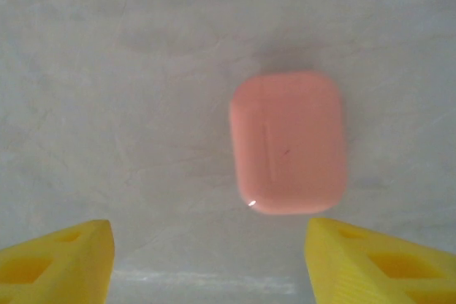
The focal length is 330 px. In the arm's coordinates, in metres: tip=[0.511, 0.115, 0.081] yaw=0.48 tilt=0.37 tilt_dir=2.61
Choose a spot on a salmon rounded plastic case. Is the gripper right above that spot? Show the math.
Salmon rounded plastic case: pixel (289, 144)
Going straight down, the gripper lands at: (231, 176)
Offset right in the image: about 0.024 m
Offset up in the image: about 0.017 m
Image right, in the arm's axes = (cos(yaw), sin(yaw)) = (cos(0.48), sin(0.48)) = (0.887, 0.462)
Image up, in the arm's axes = (-sin(yaw), cos(yaw)) = (-0.462, 0.887)
Move = offset right * image right + offset up * image up = 0.024 * (0.887, 0.462) + 0.017 * (-0.462, 0.887) = (0.013, 0.026) m
New position = tip + move = (0.511, 0.115) + (0.013, 0.026) = (0.524, 0.141) m
Length of the move = sqrt(0.013^2 + 0.026^2) = 0.029 m
Lined up (within 0.02 m)? 0.029 >= 0.02, so no
